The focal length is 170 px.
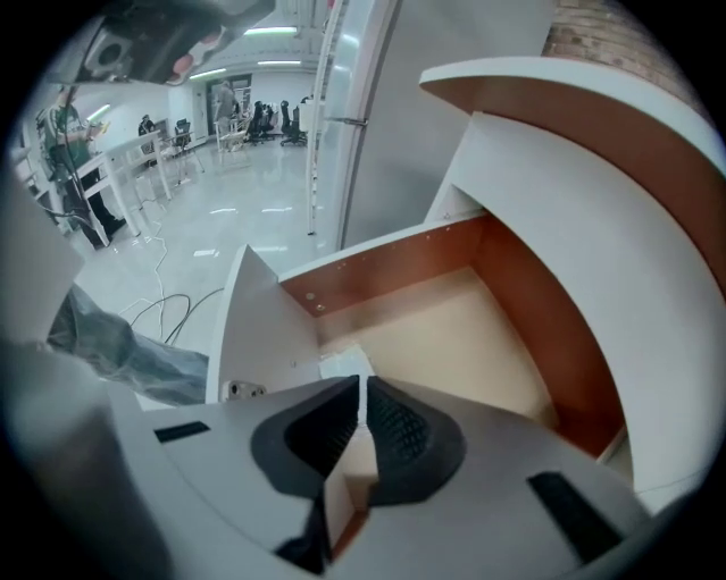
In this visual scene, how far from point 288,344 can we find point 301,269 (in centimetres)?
8.4

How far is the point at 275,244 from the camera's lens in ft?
3.630

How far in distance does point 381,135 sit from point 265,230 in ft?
3.808

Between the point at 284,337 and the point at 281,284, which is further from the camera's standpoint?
the point at 281,284

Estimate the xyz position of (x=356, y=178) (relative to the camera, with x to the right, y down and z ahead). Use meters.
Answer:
(-0.019, -0.310, 0.429)

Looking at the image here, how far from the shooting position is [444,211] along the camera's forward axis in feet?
0.590

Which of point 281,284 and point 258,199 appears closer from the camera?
point 281,284

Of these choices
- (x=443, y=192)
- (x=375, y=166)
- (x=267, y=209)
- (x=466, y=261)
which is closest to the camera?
(x=443, y=192)

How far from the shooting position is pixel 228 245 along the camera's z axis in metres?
1.129

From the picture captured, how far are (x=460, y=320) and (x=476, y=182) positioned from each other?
0.172 meters

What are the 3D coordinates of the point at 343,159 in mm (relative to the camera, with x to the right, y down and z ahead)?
(-50, -335, 378)

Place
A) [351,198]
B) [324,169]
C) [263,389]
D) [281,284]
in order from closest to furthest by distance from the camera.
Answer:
[263,389], [281,284], [351,198], [324,169]

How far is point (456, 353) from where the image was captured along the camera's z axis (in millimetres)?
198

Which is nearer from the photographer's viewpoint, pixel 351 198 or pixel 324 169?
pixel 351 198

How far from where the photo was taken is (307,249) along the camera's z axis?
3.511 ft

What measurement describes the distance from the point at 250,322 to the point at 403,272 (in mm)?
189

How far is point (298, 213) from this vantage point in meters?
1.271

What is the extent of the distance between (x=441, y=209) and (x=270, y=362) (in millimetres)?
236

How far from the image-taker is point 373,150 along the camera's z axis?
37.4 cm

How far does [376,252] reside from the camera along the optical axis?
191 millimetres

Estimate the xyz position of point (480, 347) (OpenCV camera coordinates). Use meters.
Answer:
(0.153, 0.076, 0.192)

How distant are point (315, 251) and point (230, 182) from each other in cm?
205.5

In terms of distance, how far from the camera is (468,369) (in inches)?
7.23
